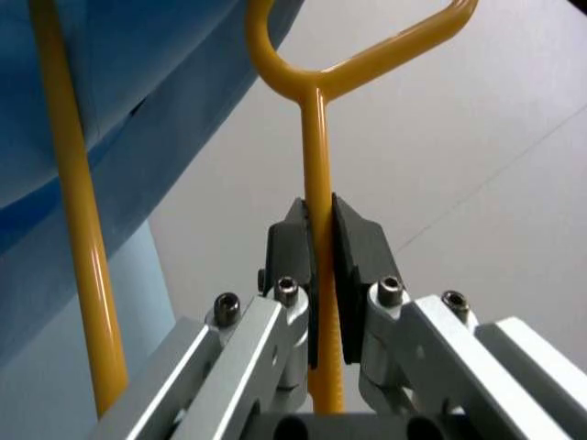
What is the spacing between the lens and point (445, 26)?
14.2cm

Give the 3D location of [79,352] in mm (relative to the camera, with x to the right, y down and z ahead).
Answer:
(-358, 165, 500)

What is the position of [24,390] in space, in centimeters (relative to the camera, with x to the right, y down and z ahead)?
(-42.6, 20.2, 47.2)

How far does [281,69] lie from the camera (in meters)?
0.138

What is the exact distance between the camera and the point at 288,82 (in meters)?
0.138

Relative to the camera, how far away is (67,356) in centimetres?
49.6

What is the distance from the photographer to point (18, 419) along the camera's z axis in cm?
45.6

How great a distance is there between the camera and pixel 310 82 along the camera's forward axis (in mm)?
136

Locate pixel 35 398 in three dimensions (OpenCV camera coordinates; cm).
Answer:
(-40.5, 20.9, 46.9)

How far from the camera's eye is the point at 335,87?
139 mm

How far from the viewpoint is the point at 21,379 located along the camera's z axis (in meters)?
0.481

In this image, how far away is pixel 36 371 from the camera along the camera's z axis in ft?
1.592
